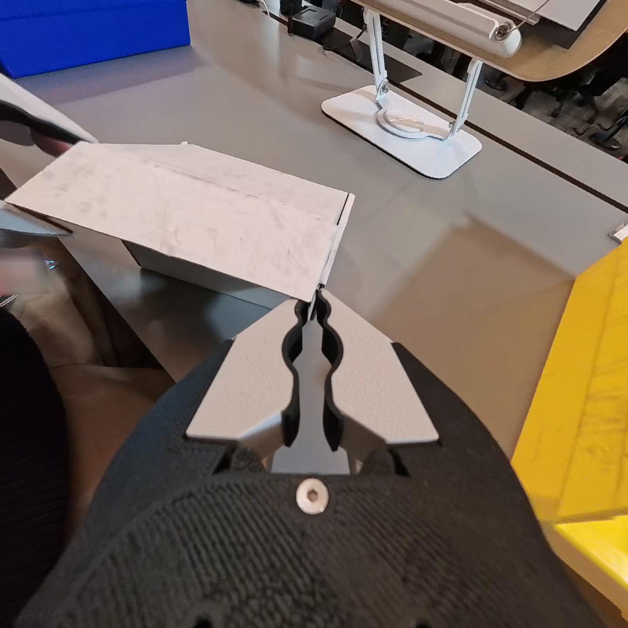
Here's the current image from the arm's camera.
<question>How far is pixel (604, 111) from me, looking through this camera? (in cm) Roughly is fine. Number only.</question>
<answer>269</answer>
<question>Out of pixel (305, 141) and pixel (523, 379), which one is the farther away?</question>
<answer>pixel (305, 141)</answer>
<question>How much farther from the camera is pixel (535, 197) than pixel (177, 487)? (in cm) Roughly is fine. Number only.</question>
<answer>31</answer>
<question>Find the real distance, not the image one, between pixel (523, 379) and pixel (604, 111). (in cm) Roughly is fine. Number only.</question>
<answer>429</answer>
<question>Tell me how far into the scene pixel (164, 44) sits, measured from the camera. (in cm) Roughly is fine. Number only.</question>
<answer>42</answer>
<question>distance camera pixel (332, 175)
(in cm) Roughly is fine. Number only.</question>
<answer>33</answer>
